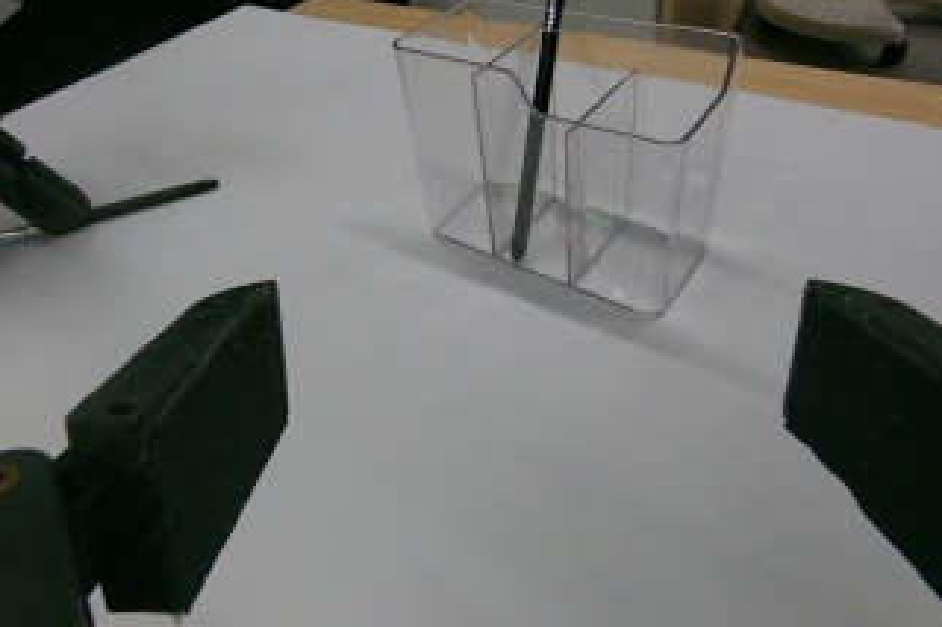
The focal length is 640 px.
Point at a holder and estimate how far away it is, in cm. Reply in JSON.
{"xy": [637, 116], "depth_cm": 28.0}
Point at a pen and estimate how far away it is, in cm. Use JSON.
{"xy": [534, 163], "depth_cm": 25.3}
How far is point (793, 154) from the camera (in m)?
0.350
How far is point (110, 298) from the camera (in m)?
0.320
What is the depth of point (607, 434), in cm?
23.2
